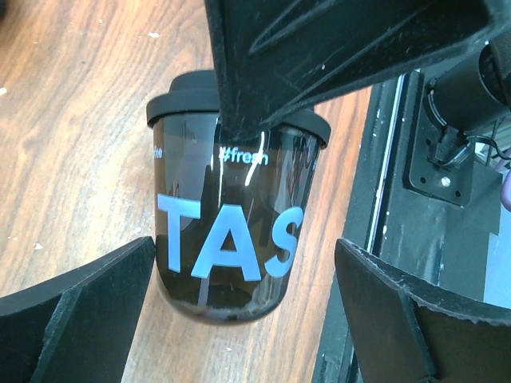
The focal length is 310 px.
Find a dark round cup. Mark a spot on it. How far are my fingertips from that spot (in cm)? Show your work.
Where the fingertips would meet: at (243, 245), depth ~ 14.8 cm
Dark round cup: at (231, 195), depth ~ 12.0 cm
Forward = object depth - fingertip depth = 12.0 - 14.8 = -2.8 cm
Right of the fingertips ~ -0.3 cm
Down from the fingertips ~ -2.4 cm
Total distance = sqrt(forward**2 + right**2 + down**2) = sqrt((-2.8)**2 + (-0.3)**2 + (-2.4)**2) = 3.7 cm
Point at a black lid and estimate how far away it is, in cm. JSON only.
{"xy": [192, 93], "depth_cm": 11.5}
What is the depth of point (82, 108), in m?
0.24
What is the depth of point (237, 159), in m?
0.12
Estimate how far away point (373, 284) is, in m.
0.10
